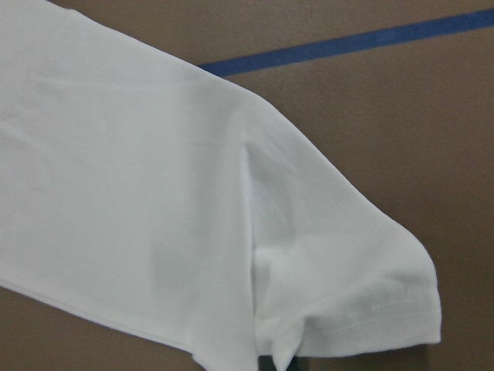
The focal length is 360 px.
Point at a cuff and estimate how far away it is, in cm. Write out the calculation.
Pixel: (347, 309)
Edge pixels: (272, 340), (440, 309)
Apparent size = sqrt((440 - 272)^2 + (340 - 309)^2) = 171 px
True size ≈ 8.1 cm
Depth = focal length * true size / apparent size = 360 * 8.1 / 171 = 17.1 cm
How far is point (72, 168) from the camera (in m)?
0.220
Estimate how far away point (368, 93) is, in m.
0.200
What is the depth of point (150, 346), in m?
0.198
